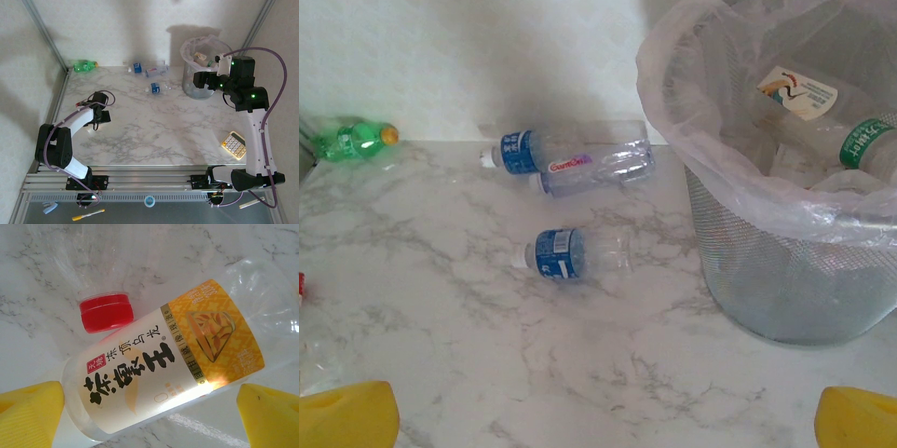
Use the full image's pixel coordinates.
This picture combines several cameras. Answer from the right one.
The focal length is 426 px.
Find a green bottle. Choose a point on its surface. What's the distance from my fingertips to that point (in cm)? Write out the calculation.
Where the fingertips would meet: pixel (607, 406), depth ≈ 9.3 cm
Green bottle: pixel (356, 139), depth ≈ 75.6 cm
Ahead = object depth - fingertip depth = 75.6 - 9.3 = 66.3 cm
Right of the fingertips ≈ -44.4 cm
Down from the fingertips ≈ -22.0 cm
Distance = √(ahead² + right² + down²) = √(66.3² + (-44.4)² + (-22.0)²) = 82.8 cm
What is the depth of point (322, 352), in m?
0.589
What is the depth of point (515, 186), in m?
0.679
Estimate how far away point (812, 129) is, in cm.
34.3
